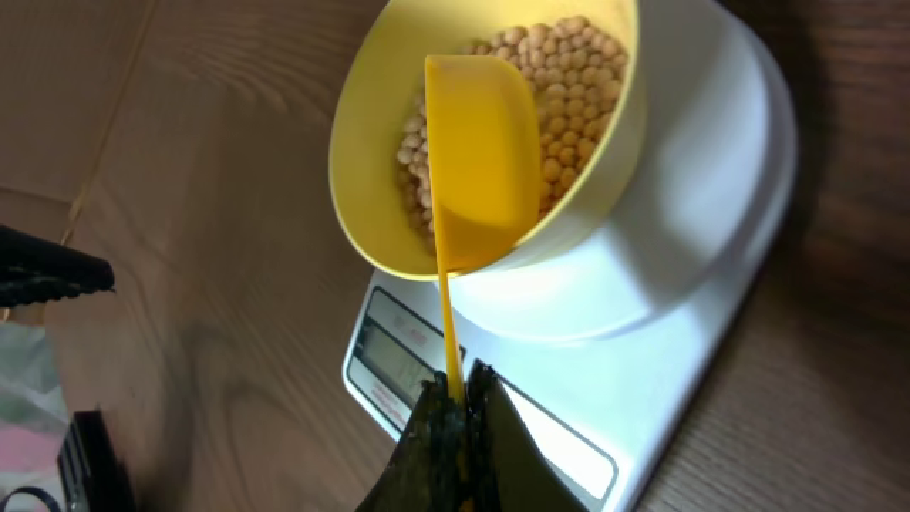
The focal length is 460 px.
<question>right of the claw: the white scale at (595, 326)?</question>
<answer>yes</answer>
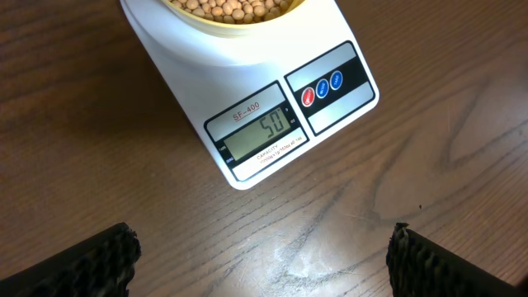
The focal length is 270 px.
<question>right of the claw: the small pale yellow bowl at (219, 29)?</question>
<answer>no</answer>
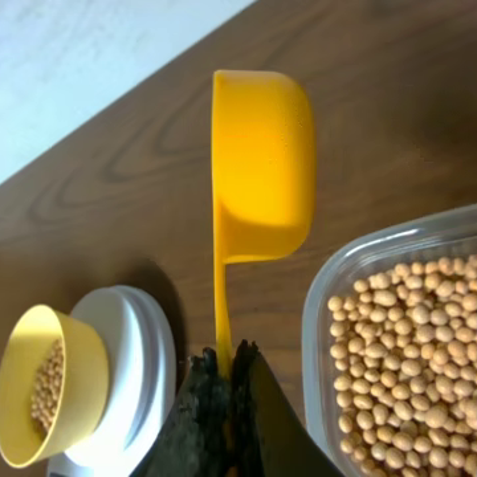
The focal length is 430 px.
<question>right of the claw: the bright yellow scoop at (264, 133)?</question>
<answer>yes</answer>
